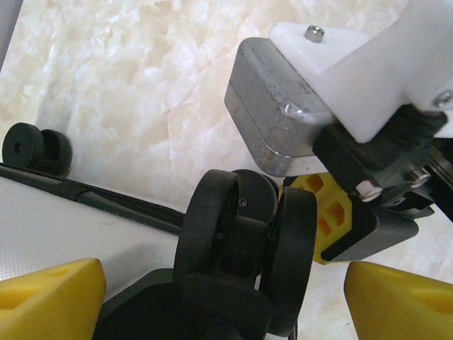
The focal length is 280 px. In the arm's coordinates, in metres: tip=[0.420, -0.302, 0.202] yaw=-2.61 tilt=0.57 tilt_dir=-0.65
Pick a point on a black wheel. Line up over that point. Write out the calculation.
Black wheel: at (285, 275)
Going straight down, the gripper lands at: (224, 274)
Gap right in the picture ≈ 0.020 m
Gap up in the picture ≈ 0.000 m
Picture right, in the arm's axes = (cos(yaw), sin(yaw)) = (cos(-2.61), sin(-2.61)) = (-0.862, -0.507)
Picture up, in the arm's axes = (-sin(yaw), cos(yaw)) = (0.507, -0.862)
Move = gap right × picture right + gap up × picture up = 0.020 × (-0.862, -0.507) + 0.000 × (0.507, -0.862) = (-0.017, -0.010) m
Goal = tip + move = (0.420, -0.302) + (-0.017, -0.010) = (0.403, -0.312) m
Distance to move = √((-0.017)² + (-0.010)²) = 0.01972 m
Lined up before moving (within 0.02 m)? 0.01972 < 0.02, so yes
